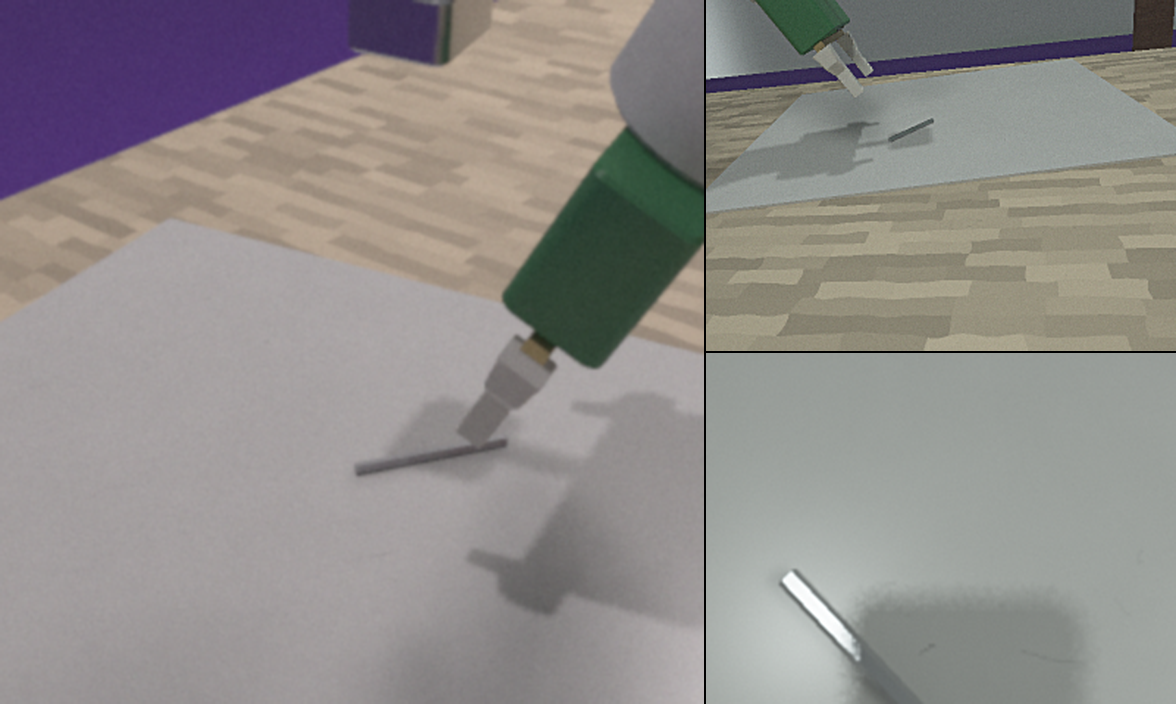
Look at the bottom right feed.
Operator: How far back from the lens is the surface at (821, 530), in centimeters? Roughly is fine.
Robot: 17 centimeters.
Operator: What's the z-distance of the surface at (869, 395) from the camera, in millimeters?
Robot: 180 millimeters.
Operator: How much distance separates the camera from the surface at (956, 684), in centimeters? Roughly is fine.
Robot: 17 centimeters.
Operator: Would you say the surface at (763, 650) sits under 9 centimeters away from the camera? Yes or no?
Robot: No.
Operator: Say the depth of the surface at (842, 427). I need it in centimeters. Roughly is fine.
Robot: 18 centimeters.
